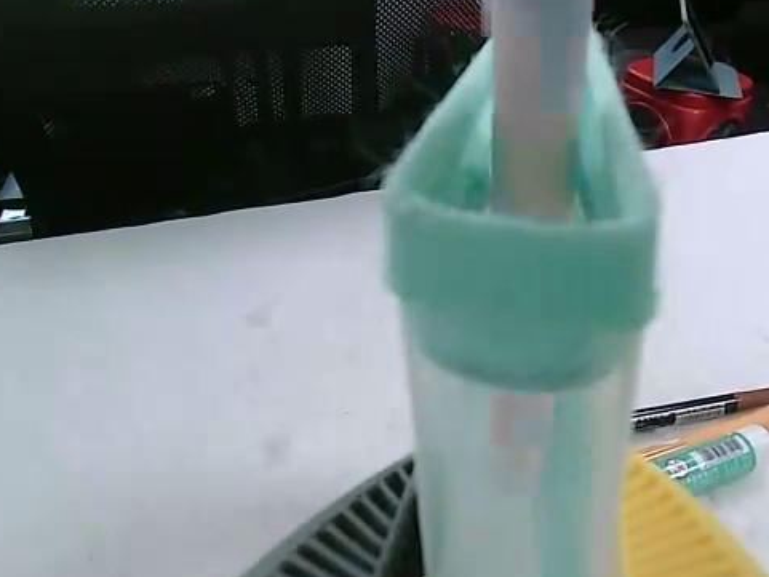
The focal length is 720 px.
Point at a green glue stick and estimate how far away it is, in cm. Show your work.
Location: (710, 465)
Edge pixels: (709, 441), (724, 485)
Apparent size = √((724 - 709)² + (485 - 441)²) = 46 px
Actual size ≈ 1.9 cm
Distance = focal length · actual size / apparent size = 720 · 1.9 / 46 = 29.7 cm
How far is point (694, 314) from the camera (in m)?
0.402
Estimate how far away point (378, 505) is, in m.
0.116
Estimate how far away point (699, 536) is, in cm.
10.8
